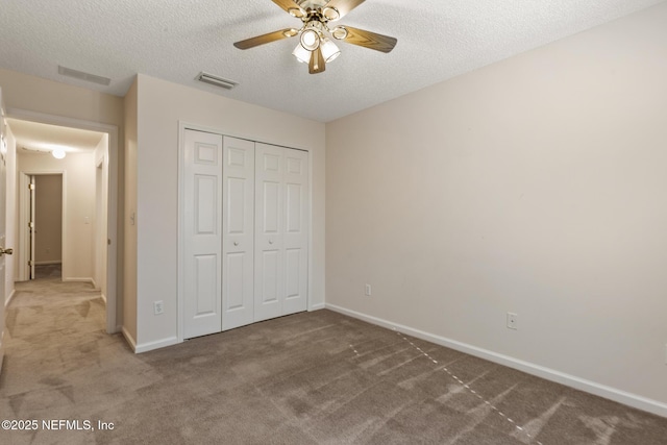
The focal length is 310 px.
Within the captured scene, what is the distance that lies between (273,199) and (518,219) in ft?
8.36

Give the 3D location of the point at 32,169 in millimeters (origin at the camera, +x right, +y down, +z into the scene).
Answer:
(-5789, -1023, 6035)

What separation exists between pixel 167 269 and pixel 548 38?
12.0ft

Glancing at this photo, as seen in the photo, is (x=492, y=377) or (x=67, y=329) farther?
(x=67, y=329)

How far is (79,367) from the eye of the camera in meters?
2.47

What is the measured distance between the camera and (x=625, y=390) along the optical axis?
6.63ft

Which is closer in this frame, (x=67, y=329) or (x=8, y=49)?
(x=8, y=49)

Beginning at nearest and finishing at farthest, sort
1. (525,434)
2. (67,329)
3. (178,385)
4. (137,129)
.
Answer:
(525,434), (178,385), (137,129), (67,329)

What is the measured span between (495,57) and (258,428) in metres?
3.14

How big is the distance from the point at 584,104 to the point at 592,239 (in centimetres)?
94

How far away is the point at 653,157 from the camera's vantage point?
1937 mm

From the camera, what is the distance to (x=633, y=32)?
2.01 meters

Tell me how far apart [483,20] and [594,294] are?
6.56 feet

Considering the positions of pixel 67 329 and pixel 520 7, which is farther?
pixel 67 329

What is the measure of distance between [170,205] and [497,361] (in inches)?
126

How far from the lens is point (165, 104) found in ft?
9.64

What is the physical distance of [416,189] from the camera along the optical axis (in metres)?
3.20

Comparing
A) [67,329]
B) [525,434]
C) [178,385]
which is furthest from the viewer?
[67,329]

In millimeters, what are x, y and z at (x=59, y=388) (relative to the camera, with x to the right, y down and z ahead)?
(-1889, 1144, 2164)

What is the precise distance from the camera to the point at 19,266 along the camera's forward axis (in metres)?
5.74

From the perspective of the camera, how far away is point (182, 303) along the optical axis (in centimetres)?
303

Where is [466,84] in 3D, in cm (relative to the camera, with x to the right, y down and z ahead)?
(119, -123, 280)

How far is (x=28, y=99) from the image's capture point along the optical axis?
9.15 feet
